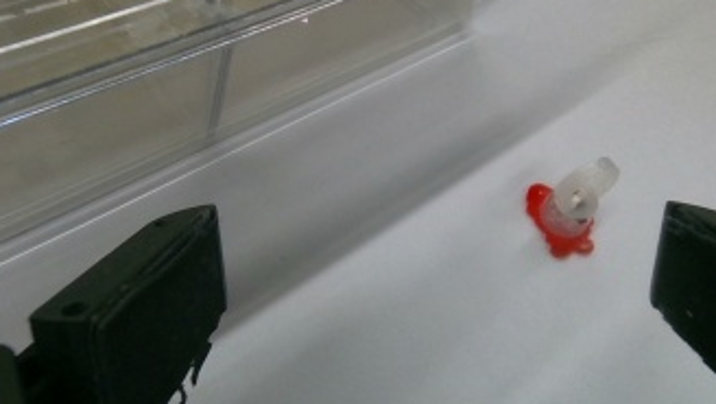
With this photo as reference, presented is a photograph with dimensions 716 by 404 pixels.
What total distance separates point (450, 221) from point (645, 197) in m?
0.076

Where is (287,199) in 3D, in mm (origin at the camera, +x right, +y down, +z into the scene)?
(-24, -1, 163)

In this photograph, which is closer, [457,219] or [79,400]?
[79,400]

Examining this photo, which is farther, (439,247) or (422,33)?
(422,33)

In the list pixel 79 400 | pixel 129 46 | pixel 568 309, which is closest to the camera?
pixel 79 400

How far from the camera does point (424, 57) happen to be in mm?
205

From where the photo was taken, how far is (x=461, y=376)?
0.434 feet

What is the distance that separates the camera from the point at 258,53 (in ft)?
0.657

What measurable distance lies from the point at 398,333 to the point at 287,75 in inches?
4.46

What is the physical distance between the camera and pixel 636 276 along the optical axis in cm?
15.1

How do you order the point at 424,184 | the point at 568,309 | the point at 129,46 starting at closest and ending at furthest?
1. the point at 568,309
2. the point at 424,184
3. the point at 129,46

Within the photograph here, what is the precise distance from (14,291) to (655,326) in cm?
19.1

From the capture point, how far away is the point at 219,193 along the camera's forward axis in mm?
163

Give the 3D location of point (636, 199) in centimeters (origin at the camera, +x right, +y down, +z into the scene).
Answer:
(10.3, -0.1, 16.8)

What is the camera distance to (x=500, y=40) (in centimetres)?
21.5

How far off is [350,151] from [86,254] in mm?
90

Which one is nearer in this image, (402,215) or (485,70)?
(402,215)

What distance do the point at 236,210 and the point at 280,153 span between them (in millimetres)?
27

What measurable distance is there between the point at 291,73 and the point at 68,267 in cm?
10.5

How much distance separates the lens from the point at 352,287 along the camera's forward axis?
14.6 cm

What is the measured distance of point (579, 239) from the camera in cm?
15.7

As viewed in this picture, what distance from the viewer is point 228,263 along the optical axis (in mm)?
148

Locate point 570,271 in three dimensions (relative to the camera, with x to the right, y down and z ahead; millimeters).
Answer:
(70, 23, 151)
